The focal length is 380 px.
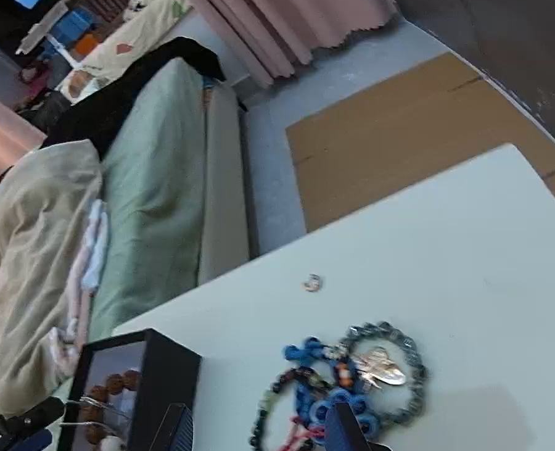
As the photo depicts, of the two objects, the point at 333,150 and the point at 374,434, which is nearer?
the point at 374,434

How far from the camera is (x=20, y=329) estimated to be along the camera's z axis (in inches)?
17.40

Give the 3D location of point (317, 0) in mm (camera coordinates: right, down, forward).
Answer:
(171, -935, 1354)

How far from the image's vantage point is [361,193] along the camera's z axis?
3.162 ft

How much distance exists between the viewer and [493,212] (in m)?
0.229

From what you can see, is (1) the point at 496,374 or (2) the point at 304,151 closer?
(1) the point at 496,374

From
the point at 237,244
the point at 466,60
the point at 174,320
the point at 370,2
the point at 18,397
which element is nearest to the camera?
the point at 174,320

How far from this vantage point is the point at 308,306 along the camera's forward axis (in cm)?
27.1

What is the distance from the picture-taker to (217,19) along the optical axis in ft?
4.383

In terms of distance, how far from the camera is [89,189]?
68.0 centimetres

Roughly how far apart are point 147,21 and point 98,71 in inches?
12.72

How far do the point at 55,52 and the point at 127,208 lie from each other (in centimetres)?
223.2

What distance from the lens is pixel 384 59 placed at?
132.8 centimetres

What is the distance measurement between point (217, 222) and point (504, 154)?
0.638 metres

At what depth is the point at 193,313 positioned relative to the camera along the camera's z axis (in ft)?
1.103

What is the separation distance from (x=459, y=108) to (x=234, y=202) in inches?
26.77

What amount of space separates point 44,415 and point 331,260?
254 mm

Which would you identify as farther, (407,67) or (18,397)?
(407,67)

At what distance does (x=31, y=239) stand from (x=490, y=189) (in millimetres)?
697

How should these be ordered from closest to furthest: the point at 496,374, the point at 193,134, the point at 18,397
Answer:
the point at 496,374 < the point at 18,397 < the point at 193,134

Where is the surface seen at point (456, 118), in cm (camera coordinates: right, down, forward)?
(48.5, -31.8, 94.1)

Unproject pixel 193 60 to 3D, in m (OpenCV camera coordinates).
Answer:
(-0.274, -0.589, 1.222)

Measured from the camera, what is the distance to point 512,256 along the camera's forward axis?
204 millimetres
